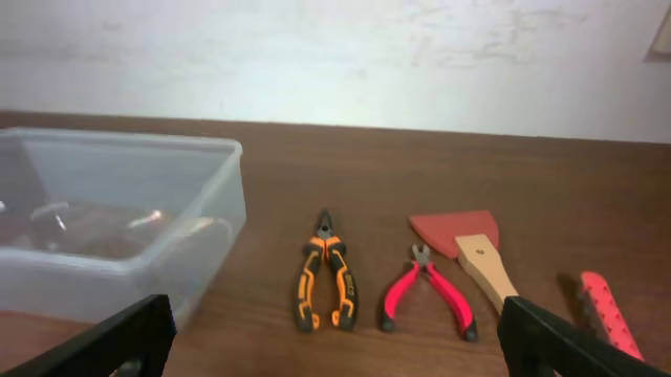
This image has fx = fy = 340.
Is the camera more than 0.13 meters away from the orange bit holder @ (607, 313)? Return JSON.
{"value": true}

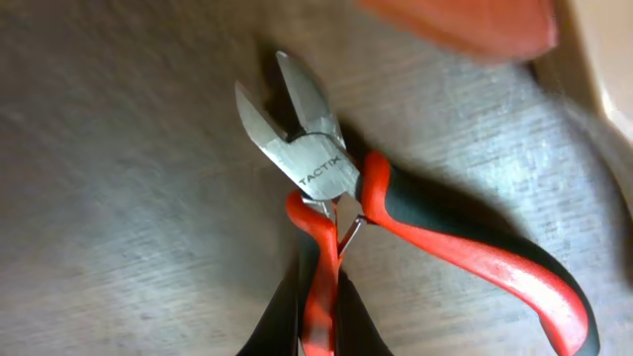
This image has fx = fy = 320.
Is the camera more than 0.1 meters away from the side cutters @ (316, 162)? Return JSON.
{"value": false}

